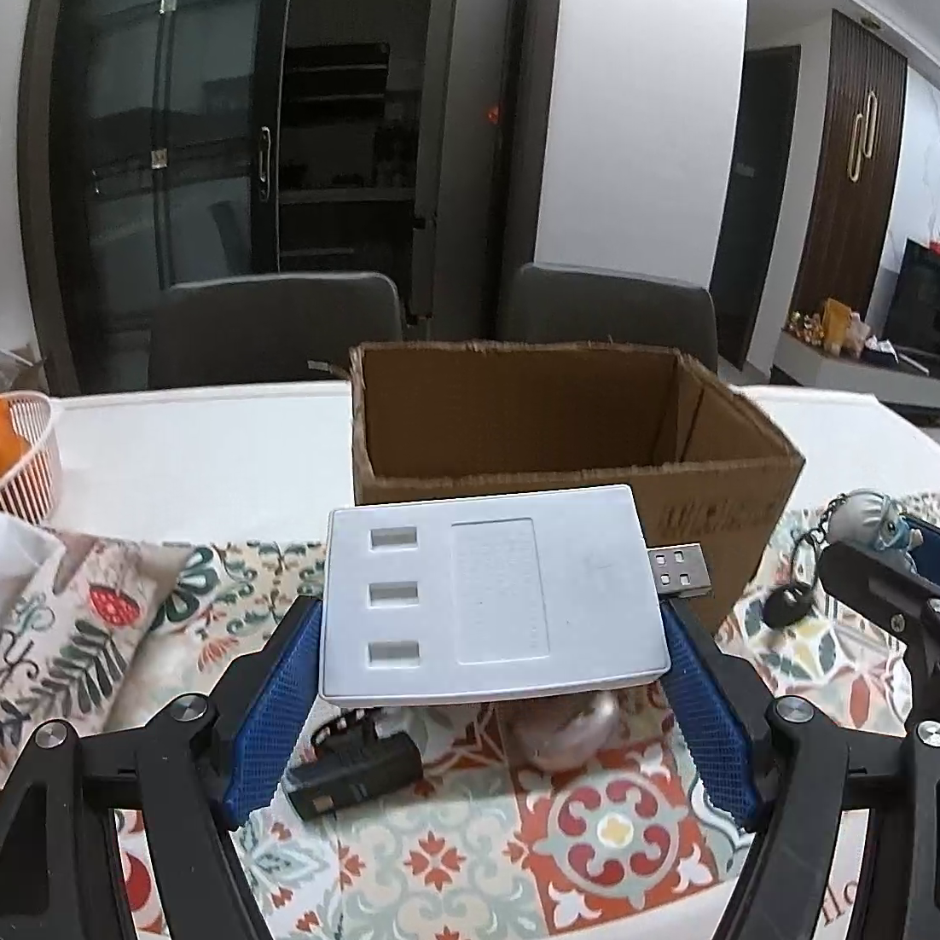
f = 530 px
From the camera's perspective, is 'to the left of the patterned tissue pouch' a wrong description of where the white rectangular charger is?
Yes.

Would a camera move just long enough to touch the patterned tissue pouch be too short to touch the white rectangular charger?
No.

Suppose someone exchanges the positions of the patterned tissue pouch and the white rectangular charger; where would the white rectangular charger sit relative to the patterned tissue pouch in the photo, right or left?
Left.

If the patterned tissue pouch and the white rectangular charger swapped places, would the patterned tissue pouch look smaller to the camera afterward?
No.

